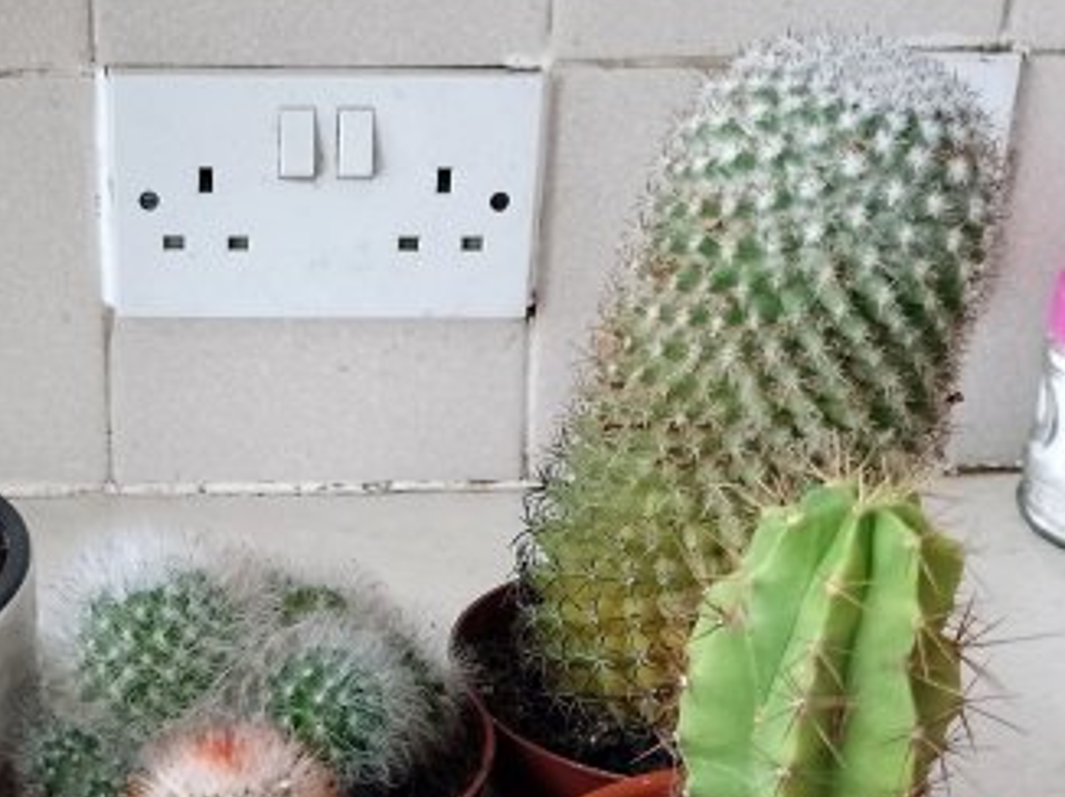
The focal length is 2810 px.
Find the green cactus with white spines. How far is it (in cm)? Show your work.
Location: (756, 351)
Endpoints: (560, 697), (926, 57)
Span in pixels = √((926 − 560)² + (697 − 57)²) = 737 px
Physical span ≈ 18.2 cm
Depth = focal length × physical span / span in pixels = 2810 × 18.2 / 737 = 69.4 cm
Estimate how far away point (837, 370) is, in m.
0.687
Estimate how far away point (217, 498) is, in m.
1.042
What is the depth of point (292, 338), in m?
1.007
